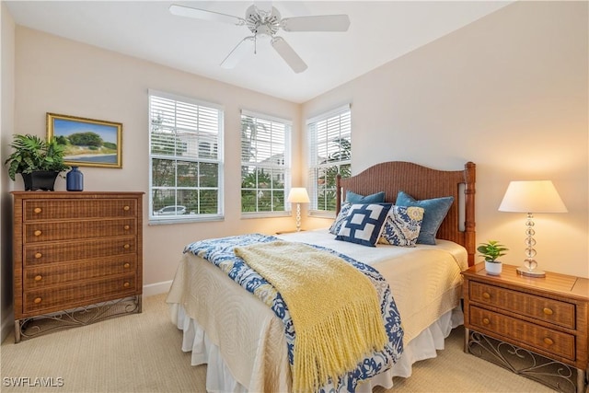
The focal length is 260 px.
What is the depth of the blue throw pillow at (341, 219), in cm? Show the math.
Opposite edges: (348, 202), (331, 234)
Real size ≈ 36.6 cm
Size in the image = √((348 - 331)² + (234 - 202)²) = 36 px
Depth = focal length × real size / size in the image = 260 × 36.6 / 36 = 264.3 cm
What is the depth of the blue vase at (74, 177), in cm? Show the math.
Opposite edges: (74, 166), (74, 191)
Real size ≈ 22.4 cm
Size in the image = 191 - 166 = 25 px
Depth = focal length × real size / size in the image = 260 × 22.4 / 25 = 233.0 cm
